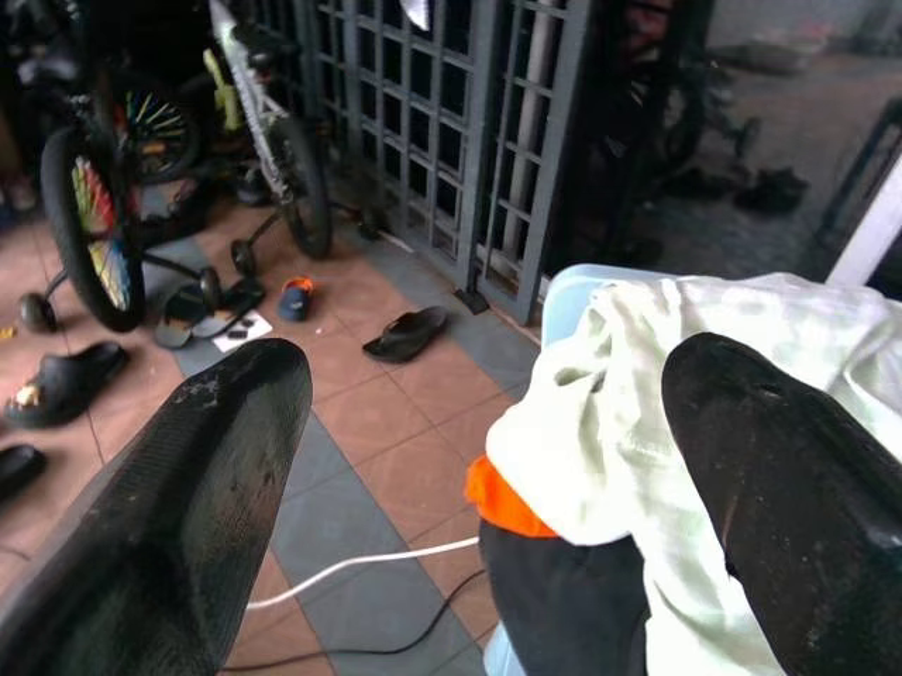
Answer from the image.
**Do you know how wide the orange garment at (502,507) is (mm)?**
23

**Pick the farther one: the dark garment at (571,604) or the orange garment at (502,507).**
orange garment

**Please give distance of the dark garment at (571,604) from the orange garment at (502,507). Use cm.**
6.9

